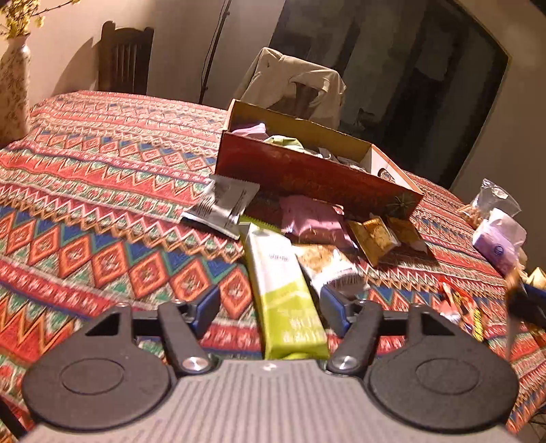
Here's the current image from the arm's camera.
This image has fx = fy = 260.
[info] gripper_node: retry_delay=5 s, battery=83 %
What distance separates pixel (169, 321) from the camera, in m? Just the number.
0.080
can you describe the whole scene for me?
a gripper is reaching over a table covered with a red, blue and white patterned cloth, where several snack-like packets are scattered about. behind them sits an open dark red box with more items inside. further back there are chairs, one with a light-coloured garment over it, and a big dark window or screen.
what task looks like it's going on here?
probably picking up packets and packing or unpacking the box
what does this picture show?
it shows a gripper over a patterned tablecloth with a bunch of wrapped packets and an open dark red box on it.
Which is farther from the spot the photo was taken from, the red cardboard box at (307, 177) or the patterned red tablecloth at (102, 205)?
red cardboard box
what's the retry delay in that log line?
5 s
